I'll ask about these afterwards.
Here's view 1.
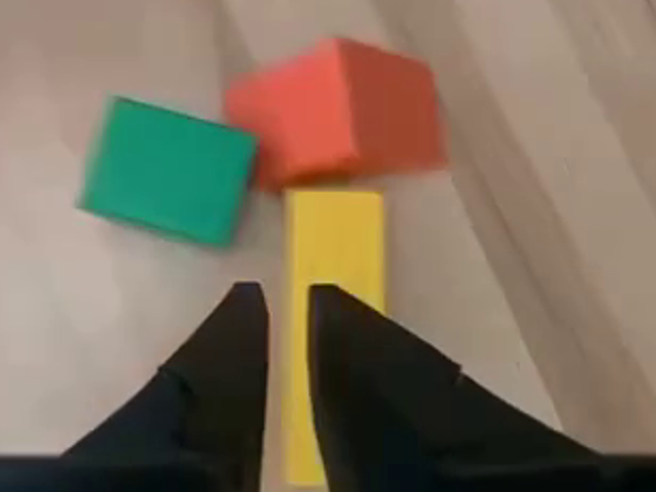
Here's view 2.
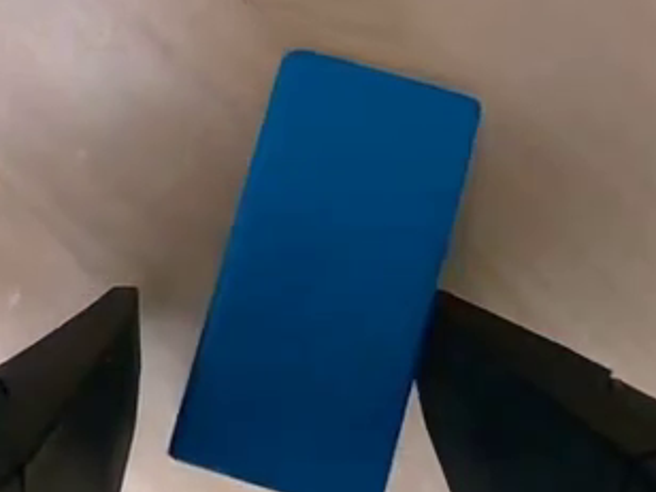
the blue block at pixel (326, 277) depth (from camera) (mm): 93
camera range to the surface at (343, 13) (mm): 96
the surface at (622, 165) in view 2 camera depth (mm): 105
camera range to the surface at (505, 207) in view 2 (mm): 106
